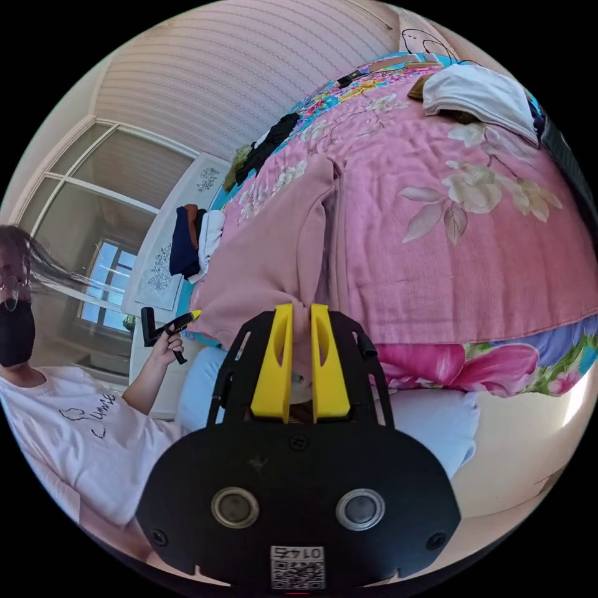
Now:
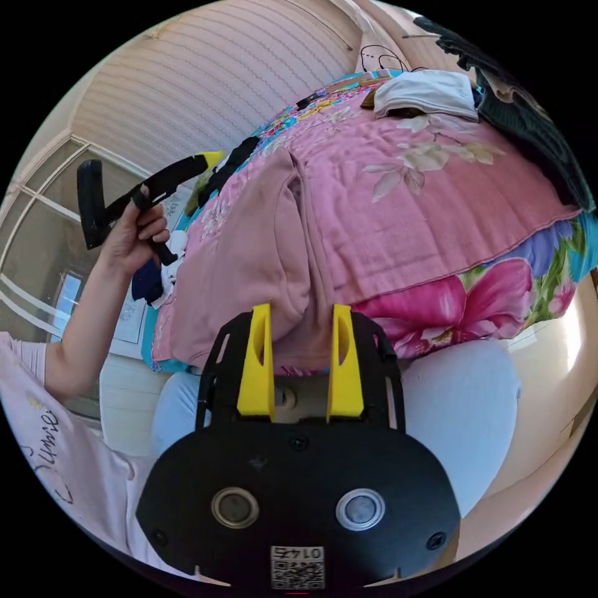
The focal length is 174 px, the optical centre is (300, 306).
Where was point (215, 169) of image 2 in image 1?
[253, 145]
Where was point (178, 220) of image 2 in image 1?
[216, 195]
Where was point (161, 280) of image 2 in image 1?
[197, 259]
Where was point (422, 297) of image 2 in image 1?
[422, 355]
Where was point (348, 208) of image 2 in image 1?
[377, 244]
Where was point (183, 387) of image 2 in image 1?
[212, 363]
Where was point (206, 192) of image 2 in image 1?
[244, 170]
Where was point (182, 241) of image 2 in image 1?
[219, 220]
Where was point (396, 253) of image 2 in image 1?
[411, 310]
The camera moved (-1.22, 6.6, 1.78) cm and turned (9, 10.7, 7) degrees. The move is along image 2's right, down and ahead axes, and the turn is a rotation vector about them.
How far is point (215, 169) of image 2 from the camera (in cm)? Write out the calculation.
Match in image 1: (253, 145)
Lens distortion: too large to triangulate
Estimated depth ~ 105.6 cm
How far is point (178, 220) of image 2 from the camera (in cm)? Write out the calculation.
Match in image 1: (216, 195)
Lens distortion: too large to triangulate
Estimated depth ~ 137.3 cm
